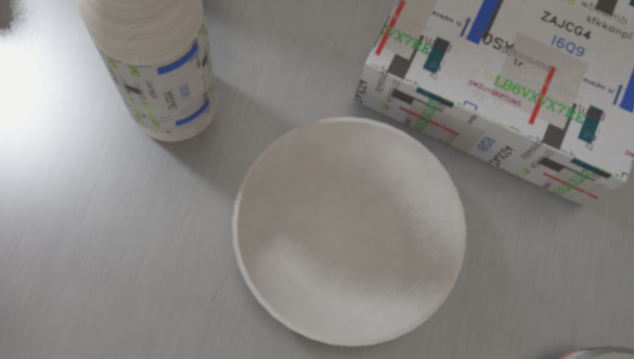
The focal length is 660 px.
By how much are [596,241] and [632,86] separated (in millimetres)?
106

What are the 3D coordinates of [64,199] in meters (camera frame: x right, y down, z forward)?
(-0.171, 0.013, 0.440)

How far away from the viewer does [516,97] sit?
424 millimetres

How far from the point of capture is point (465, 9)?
440 millimetres

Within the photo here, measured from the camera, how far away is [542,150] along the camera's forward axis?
42.2 cm

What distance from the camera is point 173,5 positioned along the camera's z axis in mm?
325

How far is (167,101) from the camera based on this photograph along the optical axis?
1.296 feet

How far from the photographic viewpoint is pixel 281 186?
0.44 meters

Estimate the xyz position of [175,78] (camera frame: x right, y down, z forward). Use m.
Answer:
(-0.080, -0.057, 0.373)

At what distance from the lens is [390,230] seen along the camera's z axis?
1.466 feet

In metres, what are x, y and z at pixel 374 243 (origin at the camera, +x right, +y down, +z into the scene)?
(0.038, 0.043, 0.443)

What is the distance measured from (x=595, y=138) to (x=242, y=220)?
0.23m

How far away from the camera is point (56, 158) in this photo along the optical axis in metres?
0.45

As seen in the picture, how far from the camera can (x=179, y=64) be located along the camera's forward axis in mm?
361
